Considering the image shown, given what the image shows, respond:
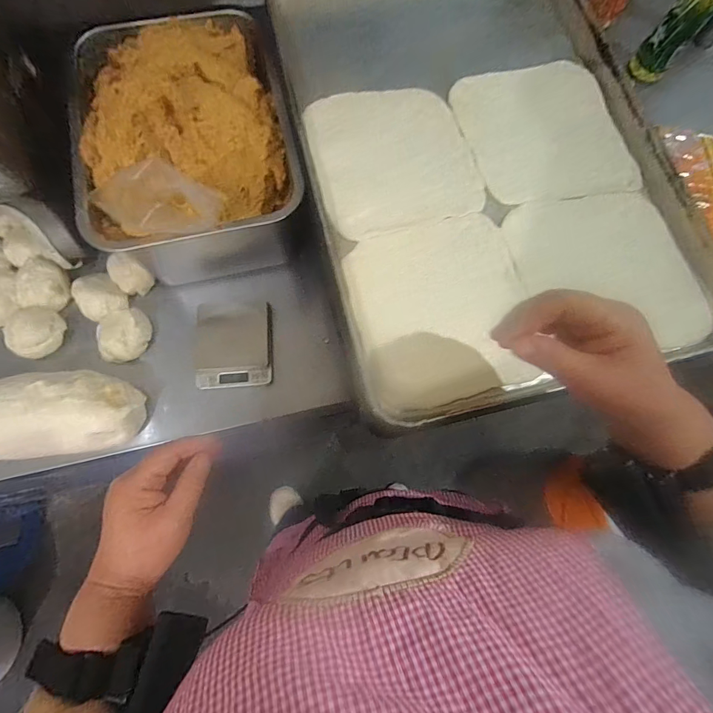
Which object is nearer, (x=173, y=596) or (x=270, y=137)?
(x=270, y=137)

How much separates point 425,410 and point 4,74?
0.609m

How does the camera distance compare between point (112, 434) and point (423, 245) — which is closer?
point (423, 245)

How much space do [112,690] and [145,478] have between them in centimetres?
13.4

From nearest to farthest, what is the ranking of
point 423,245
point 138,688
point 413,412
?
point 138,688 → point 413,412 → point 423,245

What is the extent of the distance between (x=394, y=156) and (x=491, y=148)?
11.7 cm

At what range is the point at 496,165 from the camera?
45.1cm

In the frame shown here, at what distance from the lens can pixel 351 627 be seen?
0.648 feet

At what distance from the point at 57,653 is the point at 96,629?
0.034 m

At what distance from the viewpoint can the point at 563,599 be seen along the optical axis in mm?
201

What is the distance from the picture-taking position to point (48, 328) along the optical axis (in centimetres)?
52.6

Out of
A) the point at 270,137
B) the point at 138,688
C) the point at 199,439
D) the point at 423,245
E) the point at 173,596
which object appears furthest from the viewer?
the point at 173,596

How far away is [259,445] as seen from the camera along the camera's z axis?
1247 millimetres

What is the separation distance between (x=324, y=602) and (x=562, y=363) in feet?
0.680

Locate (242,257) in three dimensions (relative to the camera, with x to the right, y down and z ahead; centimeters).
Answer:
(-16.4, -14.3, 55.2)

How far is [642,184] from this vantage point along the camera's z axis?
0.439 metres

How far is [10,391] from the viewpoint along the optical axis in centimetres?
46.6

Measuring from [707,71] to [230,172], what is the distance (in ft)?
3.106

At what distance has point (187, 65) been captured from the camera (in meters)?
0.461

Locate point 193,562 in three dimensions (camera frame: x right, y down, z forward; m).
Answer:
(-0.491, 0.621, 1.152)

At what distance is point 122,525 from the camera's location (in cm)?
28.4

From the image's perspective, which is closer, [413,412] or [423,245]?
[413,412]

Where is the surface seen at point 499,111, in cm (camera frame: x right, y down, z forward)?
(17.6, -30.0, 46.9)
